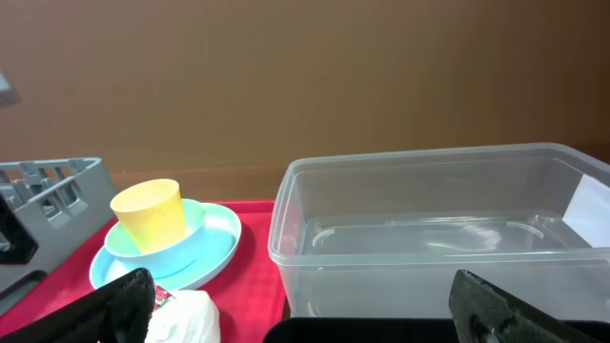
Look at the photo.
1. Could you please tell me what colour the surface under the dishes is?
Red.
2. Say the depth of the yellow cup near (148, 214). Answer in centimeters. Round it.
34 centimetres.
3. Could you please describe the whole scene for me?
A yellow cup sits in a light blue bowl on a light blue plate, with a white, crinkled item in front of them. A large clear plastic container is on the right and a grey slotted basket is on the left. Dark gripper parts show at the edges, and there is a plain brown background behind everything.
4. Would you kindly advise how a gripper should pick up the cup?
Grip it gently by the rim.
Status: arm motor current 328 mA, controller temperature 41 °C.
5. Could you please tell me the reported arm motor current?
328 mA.
